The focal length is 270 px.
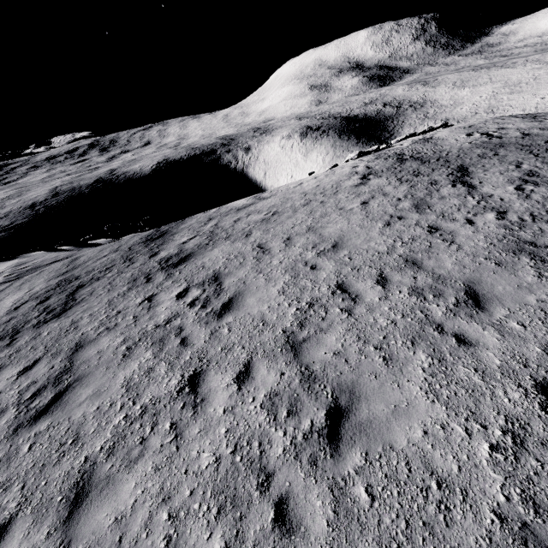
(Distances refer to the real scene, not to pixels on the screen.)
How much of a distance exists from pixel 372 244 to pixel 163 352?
6.69 m

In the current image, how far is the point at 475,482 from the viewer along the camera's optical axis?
130 inches

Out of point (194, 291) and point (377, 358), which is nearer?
point (377, 358)

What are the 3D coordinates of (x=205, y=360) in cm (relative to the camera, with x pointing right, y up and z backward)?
(-149, -186, -591)

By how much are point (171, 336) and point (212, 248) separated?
15.8ft

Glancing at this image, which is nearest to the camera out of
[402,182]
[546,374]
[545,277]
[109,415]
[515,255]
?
[546,374]

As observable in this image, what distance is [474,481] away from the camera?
10.9 feet

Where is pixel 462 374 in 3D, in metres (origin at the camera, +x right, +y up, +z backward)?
(3.08, -1.64, -4.46)

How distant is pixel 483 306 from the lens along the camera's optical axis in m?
5.57

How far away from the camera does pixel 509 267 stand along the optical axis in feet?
21.0

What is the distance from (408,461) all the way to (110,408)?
526 cm

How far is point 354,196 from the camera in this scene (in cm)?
1268

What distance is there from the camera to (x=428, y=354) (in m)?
4.90

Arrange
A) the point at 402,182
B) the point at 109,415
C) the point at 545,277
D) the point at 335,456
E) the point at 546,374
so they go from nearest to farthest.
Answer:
the point at 335,456
the point at 546,374
the point at 109,415
the point at 545,277
the point at 402,182

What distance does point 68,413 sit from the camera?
5.45 meters

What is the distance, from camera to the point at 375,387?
15.0 feet

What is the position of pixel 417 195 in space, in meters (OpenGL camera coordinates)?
(5.86, 3.20, -11.19)

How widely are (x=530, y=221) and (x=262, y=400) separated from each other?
898 cm

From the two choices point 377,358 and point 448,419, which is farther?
point 377,358

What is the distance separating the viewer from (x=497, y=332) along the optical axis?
4.99 metres

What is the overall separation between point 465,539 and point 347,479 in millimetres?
1279

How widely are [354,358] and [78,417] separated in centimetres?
545

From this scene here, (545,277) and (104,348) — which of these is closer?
(545,277)
